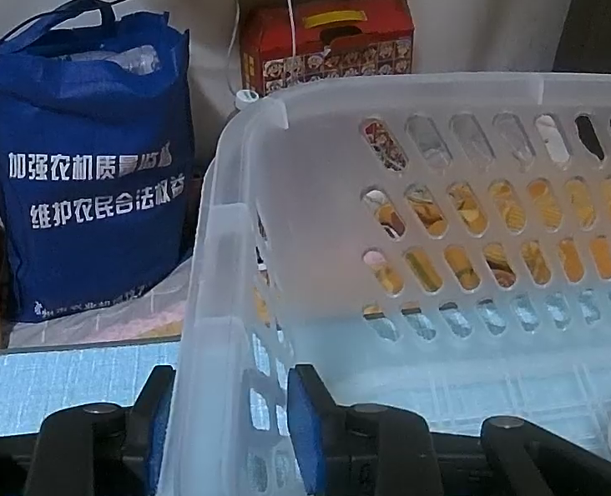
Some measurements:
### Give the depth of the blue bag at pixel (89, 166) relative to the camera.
The depth is 65.6 cm.

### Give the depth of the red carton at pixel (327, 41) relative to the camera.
The depth is 84.9 cm.

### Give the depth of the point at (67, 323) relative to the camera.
The depth is 74.3 cm.

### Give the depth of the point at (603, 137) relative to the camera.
The depth is 21.1 cm.

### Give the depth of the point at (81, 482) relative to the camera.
The depth is 7.4 cm.

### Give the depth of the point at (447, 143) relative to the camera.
The depth is 20.1 cm.

